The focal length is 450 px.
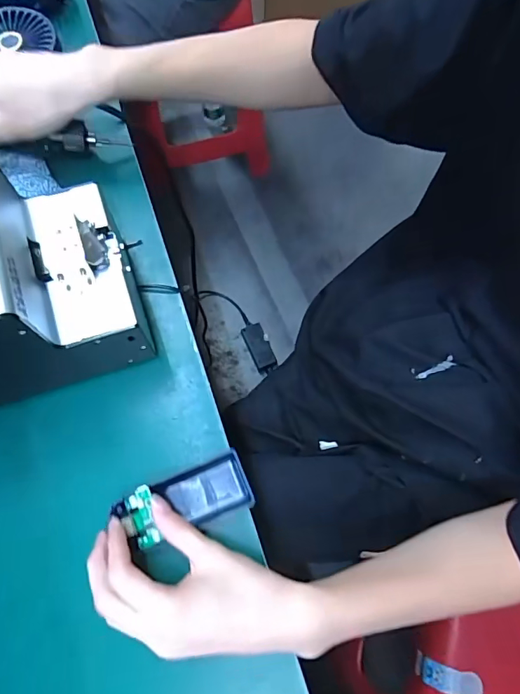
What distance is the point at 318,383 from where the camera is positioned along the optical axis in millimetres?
497

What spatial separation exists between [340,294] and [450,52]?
0.306m

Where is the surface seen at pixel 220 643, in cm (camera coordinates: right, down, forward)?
(-2.5, 18.5, 28.0)

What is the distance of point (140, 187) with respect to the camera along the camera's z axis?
442 millimetres

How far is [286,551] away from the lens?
0.473 m

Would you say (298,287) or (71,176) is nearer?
(71,176)

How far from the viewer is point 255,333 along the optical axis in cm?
116.6

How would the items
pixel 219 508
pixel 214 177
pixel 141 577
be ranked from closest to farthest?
pixel 141 577, pixel 219 508, pixel 214 177

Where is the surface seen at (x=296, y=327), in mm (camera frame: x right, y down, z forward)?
(94, -50, 1172)

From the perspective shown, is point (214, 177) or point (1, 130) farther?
point (214, 177)

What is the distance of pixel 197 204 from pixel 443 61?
0.972 meters

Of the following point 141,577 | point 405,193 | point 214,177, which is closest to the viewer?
point 141,577

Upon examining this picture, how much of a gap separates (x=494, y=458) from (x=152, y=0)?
3.003 ft

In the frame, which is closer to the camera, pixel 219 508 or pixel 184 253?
pixel 219 508

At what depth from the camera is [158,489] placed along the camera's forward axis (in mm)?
341

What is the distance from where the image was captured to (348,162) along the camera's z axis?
4.175 ft

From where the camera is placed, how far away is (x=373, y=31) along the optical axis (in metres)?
0.354

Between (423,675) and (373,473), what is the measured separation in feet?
1.055

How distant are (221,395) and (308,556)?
67.8cm

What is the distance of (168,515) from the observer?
32.1 centimetres

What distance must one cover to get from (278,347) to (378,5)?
0.836m

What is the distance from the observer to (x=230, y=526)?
335mm

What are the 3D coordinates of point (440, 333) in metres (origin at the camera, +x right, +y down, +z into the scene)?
(0.186, -0.014, 0.462)
